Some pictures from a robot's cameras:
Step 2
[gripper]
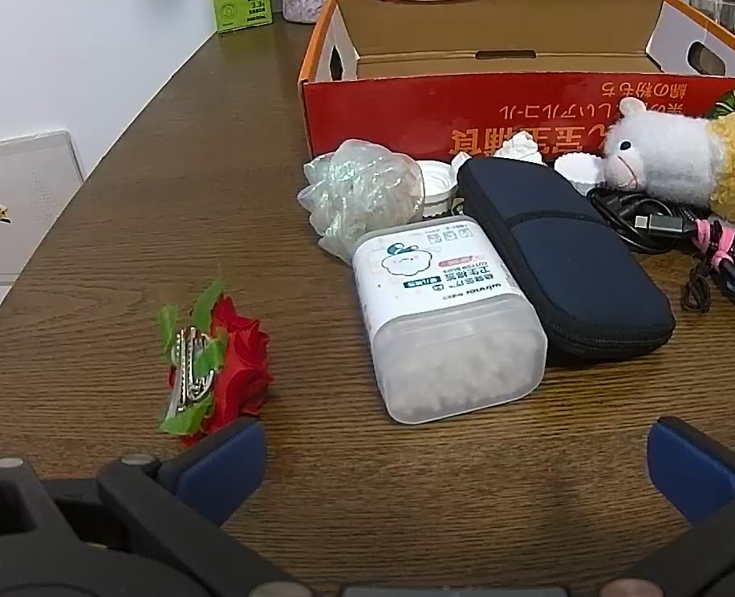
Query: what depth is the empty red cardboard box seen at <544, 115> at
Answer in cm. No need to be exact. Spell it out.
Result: thirty-five centimetres
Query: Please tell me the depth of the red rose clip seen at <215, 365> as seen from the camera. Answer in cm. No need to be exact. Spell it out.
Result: twenty-three centimetres
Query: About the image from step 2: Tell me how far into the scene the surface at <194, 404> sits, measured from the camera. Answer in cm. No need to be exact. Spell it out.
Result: twenty-three centimetres
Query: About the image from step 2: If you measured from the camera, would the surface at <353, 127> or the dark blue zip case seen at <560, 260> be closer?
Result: the dark blue zip case seen at <560, 260>
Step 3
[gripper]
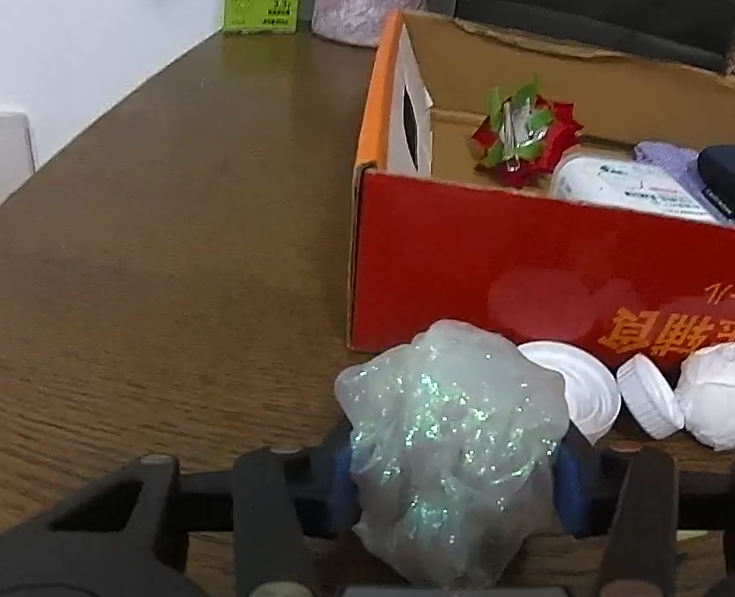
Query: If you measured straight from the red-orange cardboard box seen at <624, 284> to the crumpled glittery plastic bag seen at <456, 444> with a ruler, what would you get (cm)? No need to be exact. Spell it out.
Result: ten centimetres
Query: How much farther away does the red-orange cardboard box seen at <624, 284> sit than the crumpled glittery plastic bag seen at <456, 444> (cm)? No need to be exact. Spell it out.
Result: six centimetres
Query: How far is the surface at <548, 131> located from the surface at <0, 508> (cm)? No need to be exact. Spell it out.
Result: thirty centimetres
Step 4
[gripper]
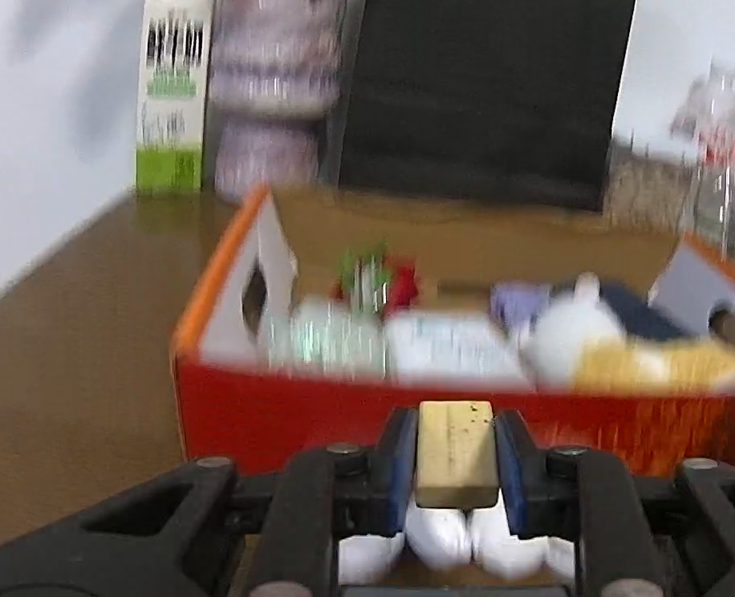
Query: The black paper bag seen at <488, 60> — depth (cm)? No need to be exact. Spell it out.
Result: fifty-two centimetres
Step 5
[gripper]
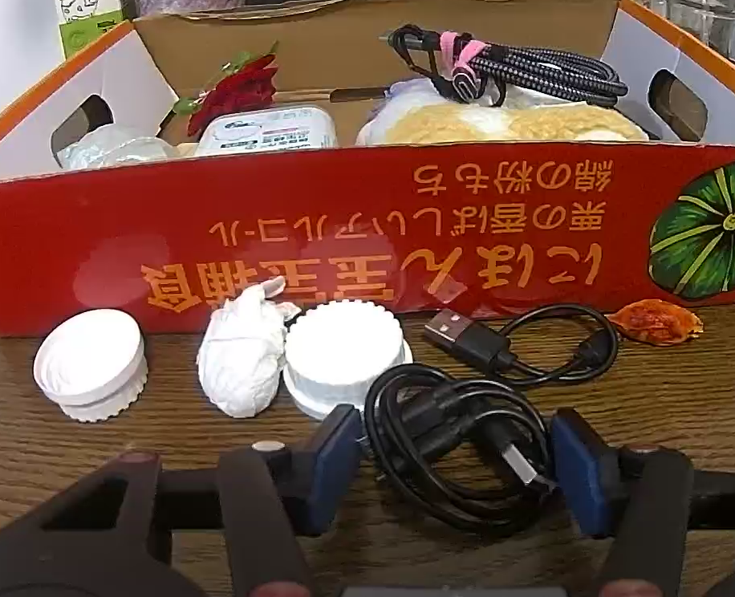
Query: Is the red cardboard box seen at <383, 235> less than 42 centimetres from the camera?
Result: yes
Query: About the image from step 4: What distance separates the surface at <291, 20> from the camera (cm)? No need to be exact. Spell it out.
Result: fifty-one centimetres
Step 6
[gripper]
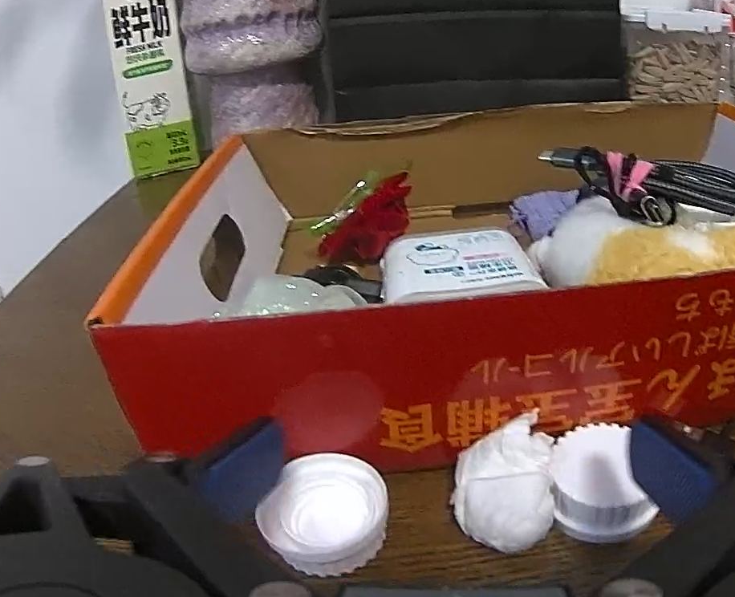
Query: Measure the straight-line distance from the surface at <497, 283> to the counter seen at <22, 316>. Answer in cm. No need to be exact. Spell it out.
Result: thirty-one centimetres
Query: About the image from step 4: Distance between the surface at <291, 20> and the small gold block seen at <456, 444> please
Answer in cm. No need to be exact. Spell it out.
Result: forty-nine centimetres
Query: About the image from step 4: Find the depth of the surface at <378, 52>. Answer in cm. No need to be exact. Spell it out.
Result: fifty-three centimetres
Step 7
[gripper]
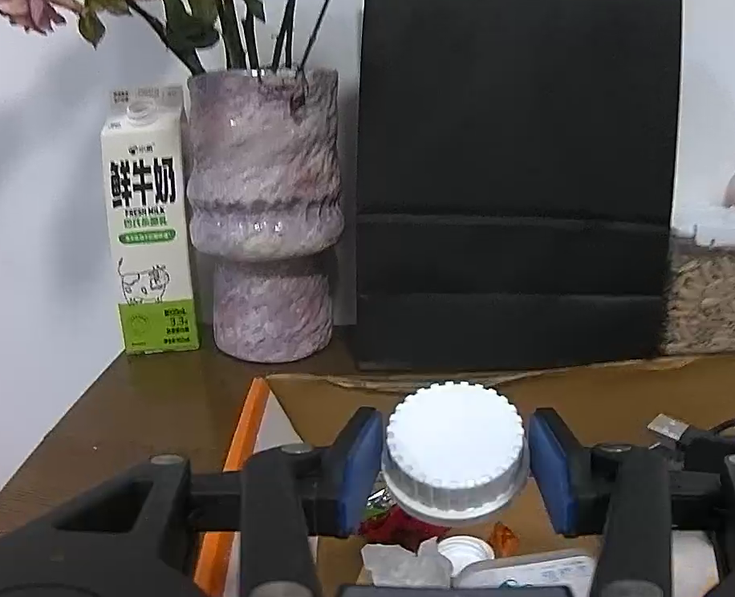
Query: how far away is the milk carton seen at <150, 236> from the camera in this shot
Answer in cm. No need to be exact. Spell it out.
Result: fifty centimetres
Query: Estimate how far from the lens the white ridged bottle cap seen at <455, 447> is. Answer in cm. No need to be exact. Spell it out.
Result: fourteen centimetres
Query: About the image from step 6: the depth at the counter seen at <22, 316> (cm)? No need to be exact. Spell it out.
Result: thirty-five centimetres
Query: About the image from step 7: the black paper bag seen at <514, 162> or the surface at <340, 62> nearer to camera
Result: the black paper bag seen at <514, 162>
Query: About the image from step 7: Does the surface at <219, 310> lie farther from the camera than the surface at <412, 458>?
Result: yes
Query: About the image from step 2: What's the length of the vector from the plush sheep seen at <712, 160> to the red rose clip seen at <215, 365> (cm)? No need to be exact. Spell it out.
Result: twenty-six centimetres
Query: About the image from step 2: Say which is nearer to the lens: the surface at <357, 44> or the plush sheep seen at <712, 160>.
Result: the plush sheep seen at <712, 160>
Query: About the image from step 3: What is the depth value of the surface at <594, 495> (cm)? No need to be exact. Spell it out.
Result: ten centimetres
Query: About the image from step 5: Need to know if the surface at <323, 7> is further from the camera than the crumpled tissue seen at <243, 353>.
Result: yes
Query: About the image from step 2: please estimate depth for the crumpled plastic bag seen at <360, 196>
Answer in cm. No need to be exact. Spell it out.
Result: thirty centimetres
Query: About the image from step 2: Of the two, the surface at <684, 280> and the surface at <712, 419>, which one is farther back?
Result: the surface at <684, 280>
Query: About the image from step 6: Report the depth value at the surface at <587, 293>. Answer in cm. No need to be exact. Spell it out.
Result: sixteen centimetres
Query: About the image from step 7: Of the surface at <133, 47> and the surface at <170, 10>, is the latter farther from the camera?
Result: no
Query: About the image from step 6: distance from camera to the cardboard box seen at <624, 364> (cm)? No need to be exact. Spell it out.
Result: eighteen centimetres
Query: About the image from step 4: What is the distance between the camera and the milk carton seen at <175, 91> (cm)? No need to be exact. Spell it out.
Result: fifty-seven centimetres
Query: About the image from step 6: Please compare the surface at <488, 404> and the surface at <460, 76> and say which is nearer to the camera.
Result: the surface at <488, 404>
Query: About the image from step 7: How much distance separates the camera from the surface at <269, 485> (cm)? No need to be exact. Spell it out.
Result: nine centimetres
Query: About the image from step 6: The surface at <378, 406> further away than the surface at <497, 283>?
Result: no
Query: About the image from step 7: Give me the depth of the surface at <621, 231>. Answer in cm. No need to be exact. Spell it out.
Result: forty-five centimetres
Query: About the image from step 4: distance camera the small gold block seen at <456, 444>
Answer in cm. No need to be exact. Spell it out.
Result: twelve centimetres
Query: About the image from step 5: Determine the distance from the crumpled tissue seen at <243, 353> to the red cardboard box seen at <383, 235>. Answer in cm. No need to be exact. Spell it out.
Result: six centimetres
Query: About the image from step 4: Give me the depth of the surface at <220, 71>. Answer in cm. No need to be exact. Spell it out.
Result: fifty-four centimetres
